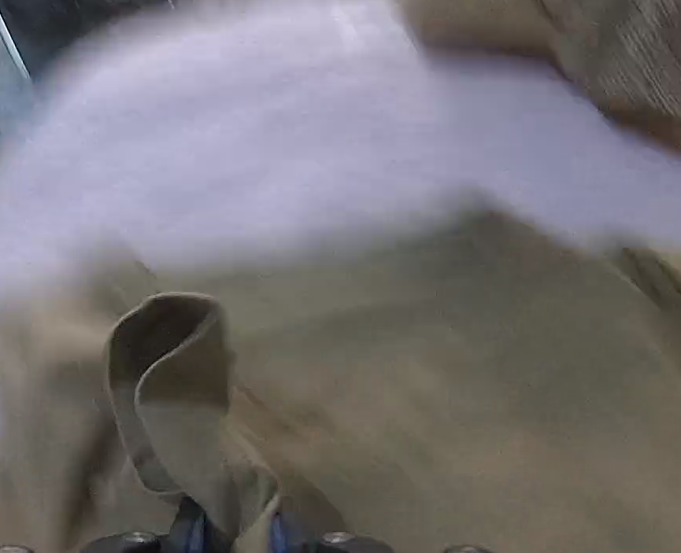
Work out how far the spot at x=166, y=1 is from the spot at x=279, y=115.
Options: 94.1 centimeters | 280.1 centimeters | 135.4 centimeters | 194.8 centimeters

280.1 centimeters

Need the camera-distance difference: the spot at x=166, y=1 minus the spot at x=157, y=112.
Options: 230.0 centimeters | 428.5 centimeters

230.0 centimeters

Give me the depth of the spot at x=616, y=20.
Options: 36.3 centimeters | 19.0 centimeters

36.3 centimeters

